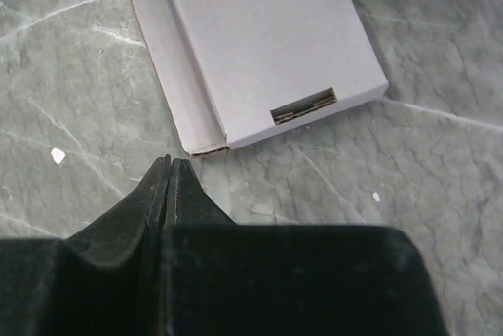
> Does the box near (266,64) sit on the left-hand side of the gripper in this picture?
no
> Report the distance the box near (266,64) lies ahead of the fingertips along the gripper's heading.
2.6 inches
